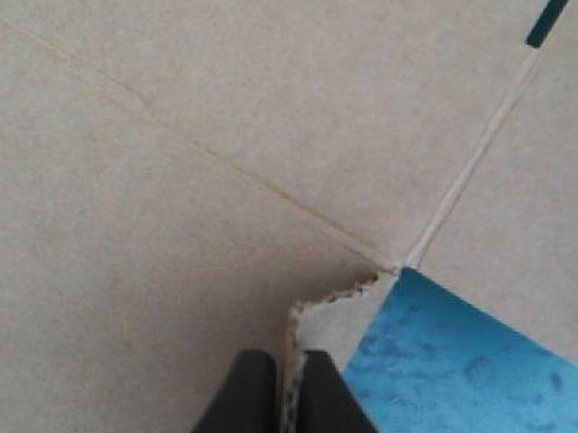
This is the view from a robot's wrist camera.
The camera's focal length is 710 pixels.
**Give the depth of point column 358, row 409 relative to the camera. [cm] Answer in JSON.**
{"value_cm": 9.9}

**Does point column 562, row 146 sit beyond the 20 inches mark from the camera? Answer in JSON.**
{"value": false}

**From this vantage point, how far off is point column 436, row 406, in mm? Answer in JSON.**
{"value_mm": 215}

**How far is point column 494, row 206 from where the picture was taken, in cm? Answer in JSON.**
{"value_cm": 17.9}

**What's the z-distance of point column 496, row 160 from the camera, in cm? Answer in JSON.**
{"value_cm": 18.0}

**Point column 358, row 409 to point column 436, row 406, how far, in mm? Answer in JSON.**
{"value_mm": 125}

